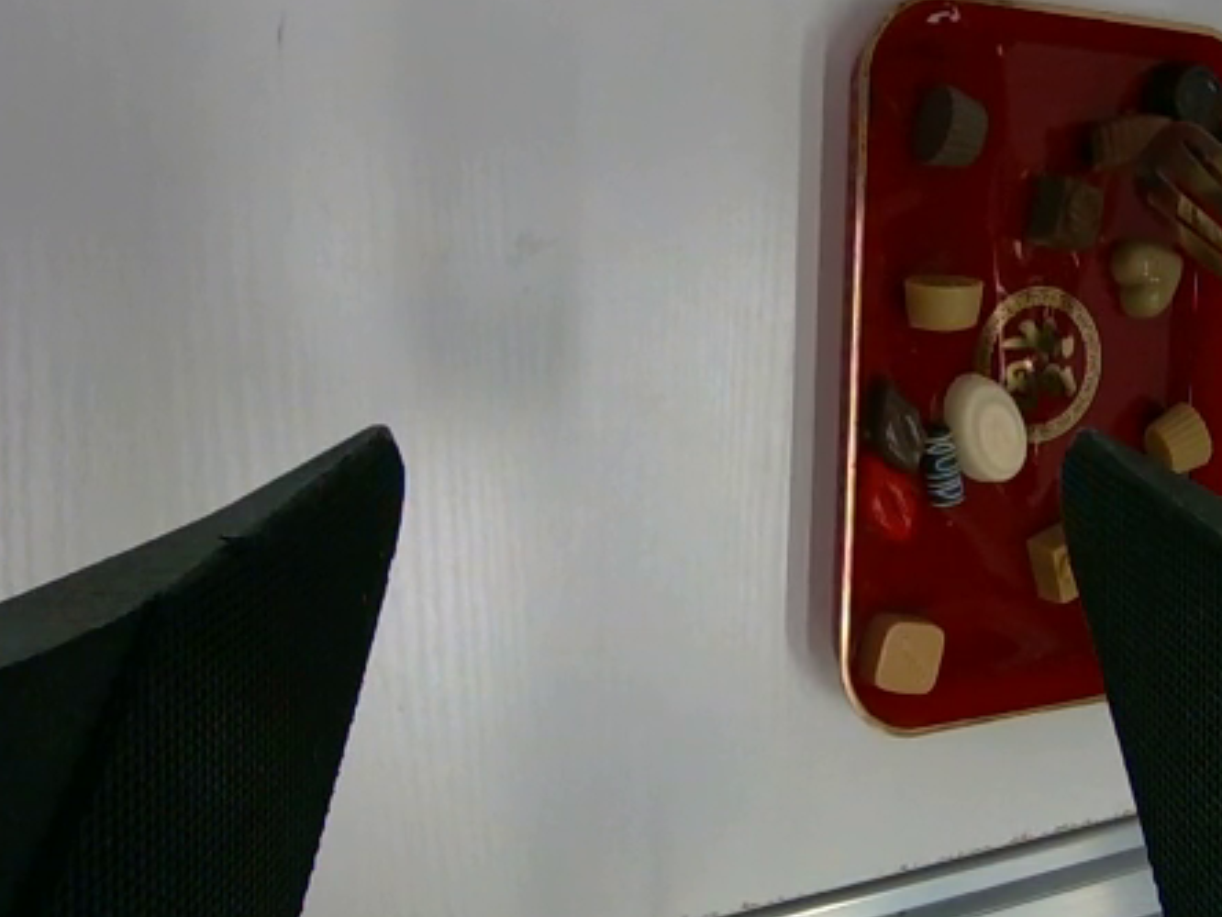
- width (the chocolate at (950, 125)): 23 mm.
- dist the red tray at (1047, 70) to the chocolate at (950, 125): 59 mm.
